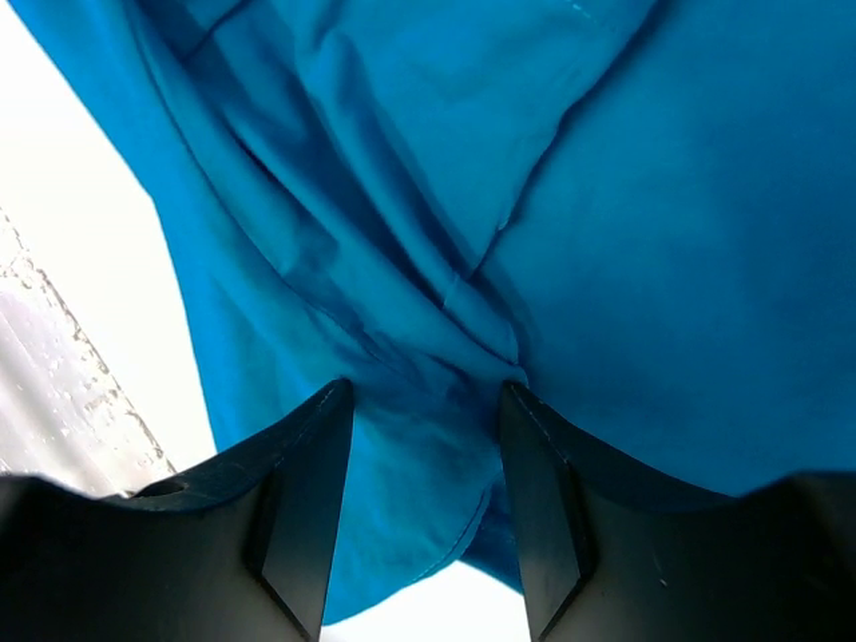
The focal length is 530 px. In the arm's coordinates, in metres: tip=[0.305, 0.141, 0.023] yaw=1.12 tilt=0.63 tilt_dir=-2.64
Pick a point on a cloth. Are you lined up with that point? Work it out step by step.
Cloth: pixel (430, 201)
Spot straight below the gripper: (423, 392)
Gap right in the picture ≈ -0.005 m
Gap up in the picture ≈ 0.050 m
Picture right, in the arm's axes = (cos(yaw), sin(yaw)) = (cos(1.12), sin(1.12)) = (0.436, 0.900)
Picture up, in the arm's axes = (-sin(yaw), cos(yaw)) = (-0.900, 0.436)
Move = gap right × picture right + gap up × picture up = -0.005 × (0.436, 0.900) + 0.050 × (-0.900, 0.436) = (-0.047, 0.017) m
Target = tip + move = (0.305, 0.141) + (-0.047, 0.017) = (0.258, 0.158) m
Length of the move = √((-0.047)² + 0.017²) = 0.050 m
Lined up (within 0.02 m)? 0.050 ≥ 0.02, so no
